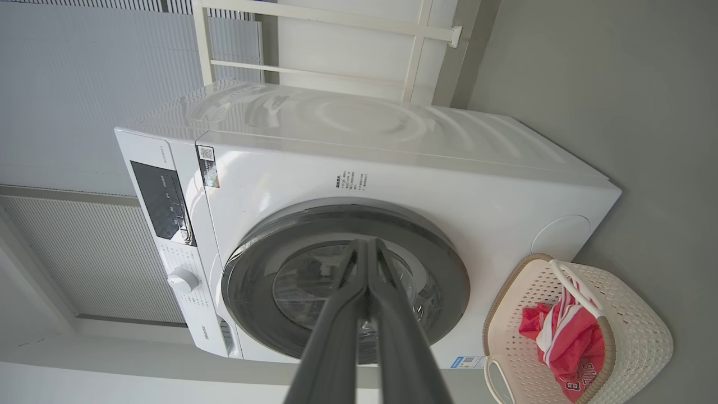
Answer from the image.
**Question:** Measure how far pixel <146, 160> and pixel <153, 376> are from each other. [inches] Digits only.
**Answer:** 81.6

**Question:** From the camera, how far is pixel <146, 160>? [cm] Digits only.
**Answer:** 43.3

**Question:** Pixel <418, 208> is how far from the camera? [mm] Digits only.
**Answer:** 465

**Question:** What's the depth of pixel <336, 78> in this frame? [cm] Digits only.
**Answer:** 126.0

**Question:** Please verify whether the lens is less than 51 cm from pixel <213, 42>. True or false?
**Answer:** False

